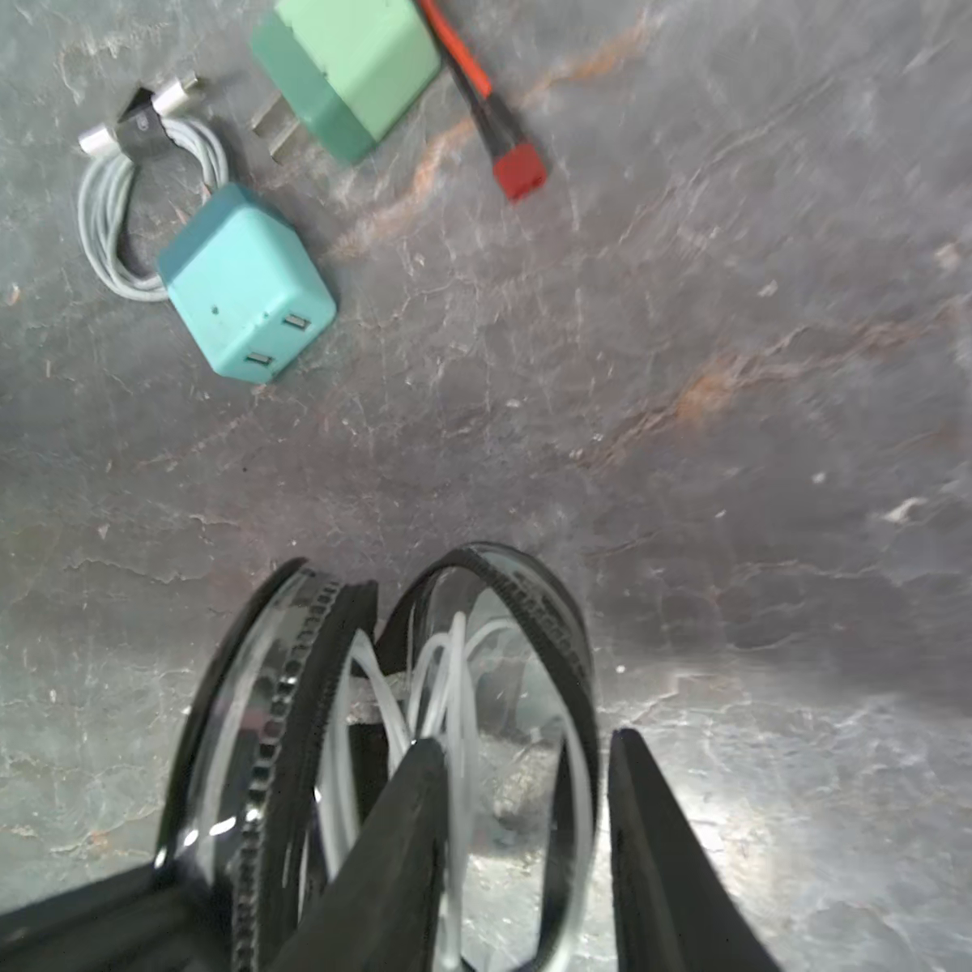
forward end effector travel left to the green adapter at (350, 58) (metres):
0.131
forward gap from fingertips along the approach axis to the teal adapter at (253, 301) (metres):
0.108
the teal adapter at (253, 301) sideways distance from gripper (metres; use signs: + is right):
-0.083
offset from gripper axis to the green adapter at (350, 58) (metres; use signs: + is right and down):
(-0.051, -0.118)
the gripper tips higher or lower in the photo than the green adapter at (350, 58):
lower
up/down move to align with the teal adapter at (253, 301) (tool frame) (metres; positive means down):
-0.057
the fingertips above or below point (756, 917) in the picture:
above
